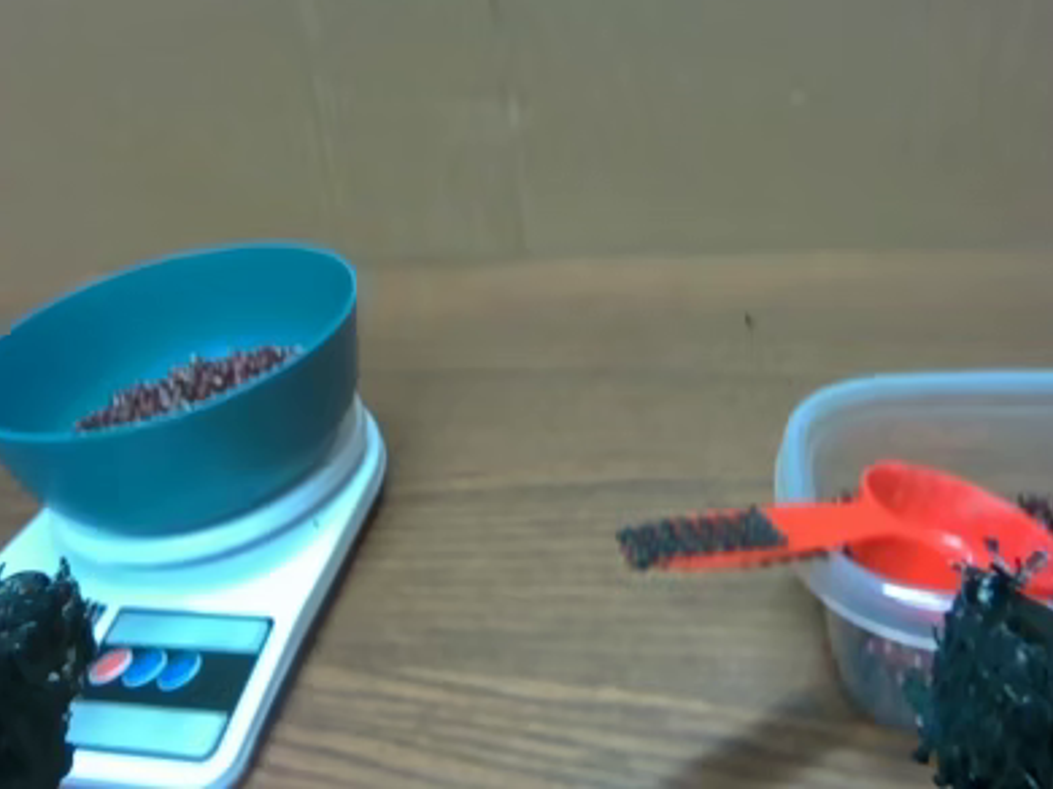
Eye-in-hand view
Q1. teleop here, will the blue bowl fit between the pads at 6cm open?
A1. No

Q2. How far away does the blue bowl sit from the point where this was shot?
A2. 31.7cm

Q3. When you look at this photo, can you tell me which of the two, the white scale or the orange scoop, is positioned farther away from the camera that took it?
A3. The white scale

